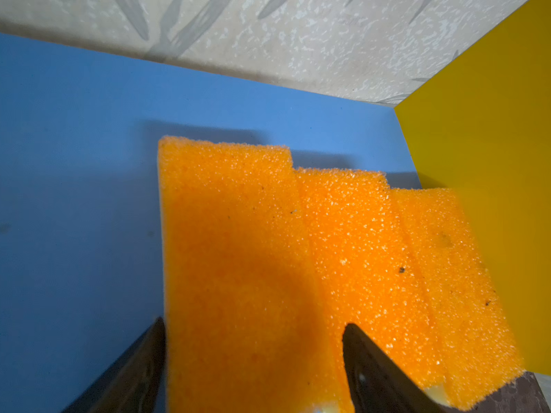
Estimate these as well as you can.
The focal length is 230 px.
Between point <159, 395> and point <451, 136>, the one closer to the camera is point <159, 395>.
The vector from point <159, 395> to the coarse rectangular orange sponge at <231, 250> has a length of 5.7 centimeters.
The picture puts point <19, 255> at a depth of 8.1 centimeters.
